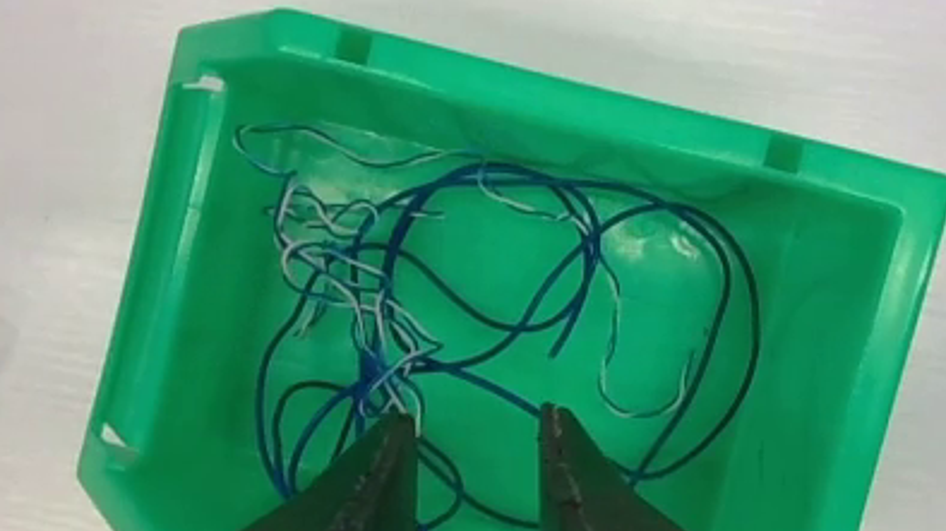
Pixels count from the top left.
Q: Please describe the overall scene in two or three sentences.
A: A green bin rests on a pale surface and holds a loose tangle of blue wires, together with thinner strands of twisted blue and white wire. Two dark gripper fingers extend into view from the bottom edge of the image.
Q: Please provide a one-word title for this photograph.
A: Wires
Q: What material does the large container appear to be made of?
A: Molded plastic
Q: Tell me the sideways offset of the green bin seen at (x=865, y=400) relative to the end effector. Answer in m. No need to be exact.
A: 0.08 meters right
